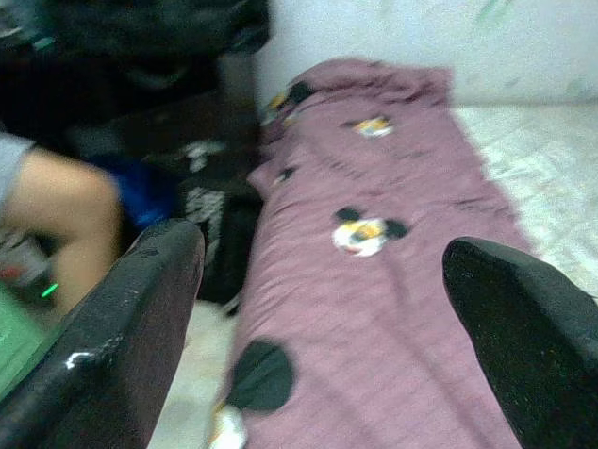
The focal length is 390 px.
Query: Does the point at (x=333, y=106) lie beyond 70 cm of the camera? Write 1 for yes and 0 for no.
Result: 1
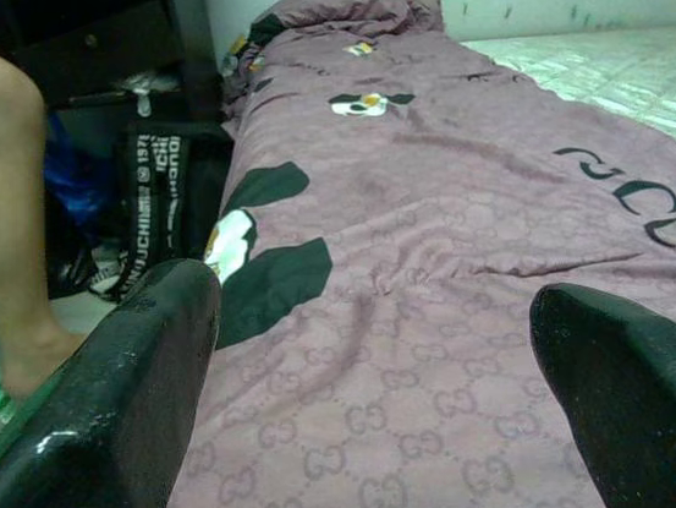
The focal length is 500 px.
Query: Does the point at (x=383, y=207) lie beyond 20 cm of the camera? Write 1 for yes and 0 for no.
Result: 1
